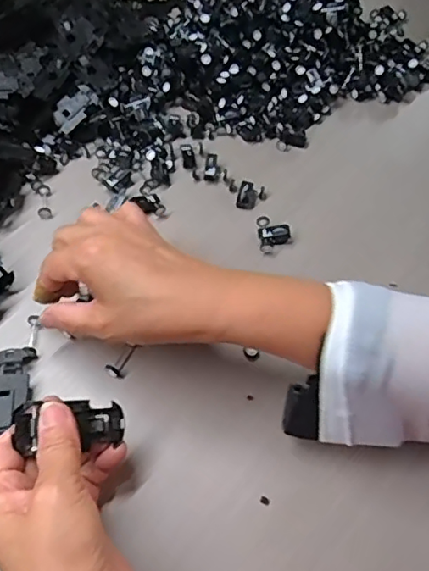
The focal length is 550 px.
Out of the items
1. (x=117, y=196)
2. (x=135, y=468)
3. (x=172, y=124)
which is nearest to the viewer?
(x=135, y=468)

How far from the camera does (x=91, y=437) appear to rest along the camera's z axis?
32.6 centimetres

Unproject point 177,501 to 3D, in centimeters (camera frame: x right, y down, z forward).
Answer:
(-2.4, 13.5, 34.6)

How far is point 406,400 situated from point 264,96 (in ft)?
1.16

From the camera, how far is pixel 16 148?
47.6 centimetres

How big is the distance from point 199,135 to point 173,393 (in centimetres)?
26.8

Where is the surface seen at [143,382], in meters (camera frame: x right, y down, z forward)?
(-0.051, 0.068, 0.388)

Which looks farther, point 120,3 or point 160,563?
point 120,3

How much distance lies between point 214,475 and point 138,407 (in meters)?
0.07

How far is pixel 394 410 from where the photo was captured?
32.5cm

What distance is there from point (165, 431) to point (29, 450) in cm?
9.3

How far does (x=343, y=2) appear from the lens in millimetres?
573

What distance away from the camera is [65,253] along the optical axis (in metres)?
0.34

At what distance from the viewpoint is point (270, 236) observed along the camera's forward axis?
464mm

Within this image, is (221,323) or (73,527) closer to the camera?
(73,527)

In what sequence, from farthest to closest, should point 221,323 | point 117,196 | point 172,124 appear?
point 172,124
point 117,196
point 221,323

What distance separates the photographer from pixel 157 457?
0.36m

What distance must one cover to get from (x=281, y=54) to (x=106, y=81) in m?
0.18

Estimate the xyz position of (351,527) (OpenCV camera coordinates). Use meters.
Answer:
(0.081, 0.145, 0.339)

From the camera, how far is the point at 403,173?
22.46 inches

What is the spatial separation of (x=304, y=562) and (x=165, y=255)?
199 millimetres

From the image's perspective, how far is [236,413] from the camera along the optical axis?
38.0 centimetres

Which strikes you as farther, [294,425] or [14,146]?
[14,146]
